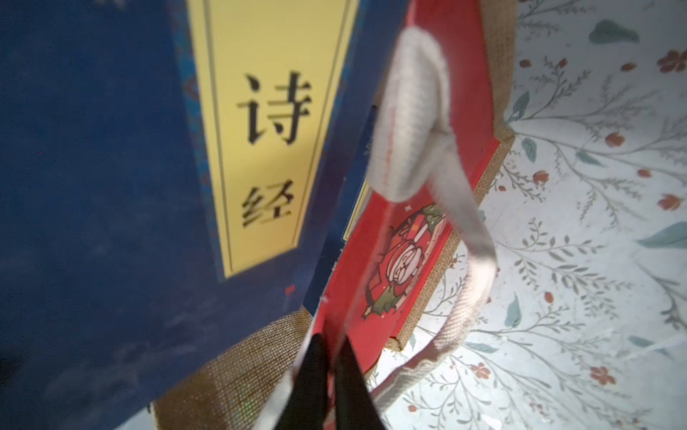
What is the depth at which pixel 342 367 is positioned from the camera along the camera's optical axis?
0.240ft

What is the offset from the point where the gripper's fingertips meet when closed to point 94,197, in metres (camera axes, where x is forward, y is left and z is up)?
(-0.042, 0.053, 0.053)

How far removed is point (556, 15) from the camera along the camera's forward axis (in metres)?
0.23

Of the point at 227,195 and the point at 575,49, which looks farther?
the point at 575,49

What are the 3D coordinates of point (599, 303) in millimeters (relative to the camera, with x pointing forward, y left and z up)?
(203, -224, -72)

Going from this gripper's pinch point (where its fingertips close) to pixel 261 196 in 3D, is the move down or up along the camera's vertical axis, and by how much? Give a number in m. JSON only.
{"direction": "up", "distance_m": 0.055}

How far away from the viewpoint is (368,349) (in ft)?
0.69

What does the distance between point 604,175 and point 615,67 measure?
0.09 metres

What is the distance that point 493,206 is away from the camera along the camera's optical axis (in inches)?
9.68

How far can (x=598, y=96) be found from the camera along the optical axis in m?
0.21

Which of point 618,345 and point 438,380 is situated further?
point 438,380

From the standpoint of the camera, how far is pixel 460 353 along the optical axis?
25.6 centimetres

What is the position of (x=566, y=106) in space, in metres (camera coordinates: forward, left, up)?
(0.219, -0.213, 0.089)

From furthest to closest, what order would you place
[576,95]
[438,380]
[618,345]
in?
[438,380]
[576,95]
[618,345]

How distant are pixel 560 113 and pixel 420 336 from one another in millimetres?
251

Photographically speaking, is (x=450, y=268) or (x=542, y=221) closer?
(x=542, y=221)

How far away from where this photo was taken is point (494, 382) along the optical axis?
0.24m

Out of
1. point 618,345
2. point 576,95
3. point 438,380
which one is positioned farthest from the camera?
point 438,380

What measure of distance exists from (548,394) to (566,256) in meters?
0.12

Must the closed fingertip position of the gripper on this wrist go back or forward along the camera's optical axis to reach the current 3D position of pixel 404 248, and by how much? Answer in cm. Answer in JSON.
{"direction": "forward", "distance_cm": 7.2}

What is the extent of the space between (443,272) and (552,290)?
0.301 feet

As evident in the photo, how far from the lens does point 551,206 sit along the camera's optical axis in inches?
8.73

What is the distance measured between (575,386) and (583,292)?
2.97 inches

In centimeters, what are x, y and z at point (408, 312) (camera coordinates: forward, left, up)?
(28.1, -8.8, -11.0)

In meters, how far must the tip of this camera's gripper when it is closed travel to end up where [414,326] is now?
0.22

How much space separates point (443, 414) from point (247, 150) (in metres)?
0.33

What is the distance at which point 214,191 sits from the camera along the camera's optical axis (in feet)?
0.22
